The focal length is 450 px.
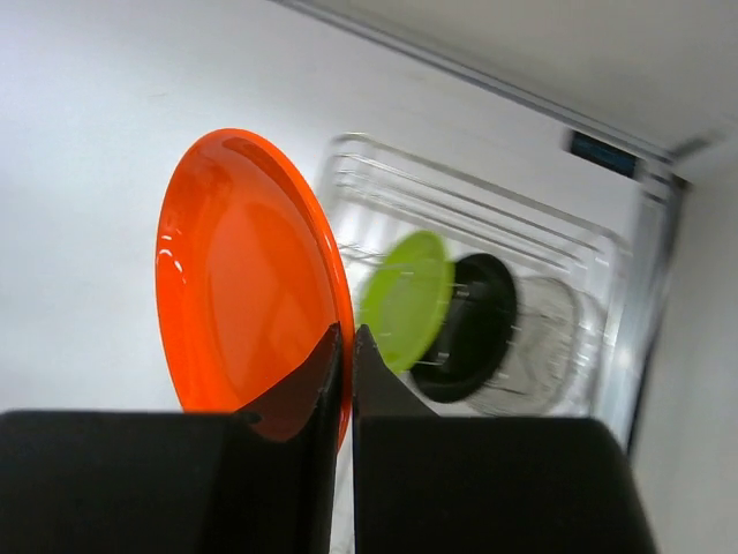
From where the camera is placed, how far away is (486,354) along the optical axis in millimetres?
396

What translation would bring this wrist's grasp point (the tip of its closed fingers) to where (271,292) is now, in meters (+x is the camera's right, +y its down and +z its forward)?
(-0.035, -0.013, 0.044)

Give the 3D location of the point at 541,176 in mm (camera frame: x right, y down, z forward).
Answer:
(215, -135, 561)

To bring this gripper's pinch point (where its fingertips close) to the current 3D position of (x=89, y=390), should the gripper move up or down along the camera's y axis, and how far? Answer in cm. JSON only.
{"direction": "down", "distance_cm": 9.0}

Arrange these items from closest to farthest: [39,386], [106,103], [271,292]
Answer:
[271,292], [39,386], [106,103]

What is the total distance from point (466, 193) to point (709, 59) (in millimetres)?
277

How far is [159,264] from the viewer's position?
230 mm

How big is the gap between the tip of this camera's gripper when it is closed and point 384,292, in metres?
0.319

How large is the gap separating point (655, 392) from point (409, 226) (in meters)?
0.381

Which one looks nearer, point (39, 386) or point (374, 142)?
point (39, 386)

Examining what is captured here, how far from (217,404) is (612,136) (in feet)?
1.953

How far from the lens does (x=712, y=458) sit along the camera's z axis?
1.529 ft

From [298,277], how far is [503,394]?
1.108 feet

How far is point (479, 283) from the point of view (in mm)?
434

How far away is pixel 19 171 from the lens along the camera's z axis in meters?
0.466

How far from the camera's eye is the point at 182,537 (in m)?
0.028

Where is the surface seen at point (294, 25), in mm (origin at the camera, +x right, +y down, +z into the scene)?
(-90, -310, 539)

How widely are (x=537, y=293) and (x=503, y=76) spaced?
295mm

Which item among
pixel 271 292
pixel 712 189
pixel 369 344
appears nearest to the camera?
pixel 369 344

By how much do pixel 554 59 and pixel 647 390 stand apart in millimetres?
431

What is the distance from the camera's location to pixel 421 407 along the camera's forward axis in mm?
79

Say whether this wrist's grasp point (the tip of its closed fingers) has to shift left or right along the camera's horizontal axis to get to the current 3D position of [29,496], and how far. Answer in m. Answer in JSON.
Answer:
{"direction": "left", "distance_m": 0.016}

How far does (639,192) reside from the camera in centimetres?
58.5

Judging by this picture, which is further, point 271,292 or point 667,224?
point 667,224

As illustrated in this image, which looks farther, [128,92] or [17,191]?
[128,92]

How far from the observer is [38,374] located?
44.2 centimetres

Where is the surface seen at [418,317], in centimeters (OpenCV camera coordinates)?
(4.3, 3.0, 39.6)
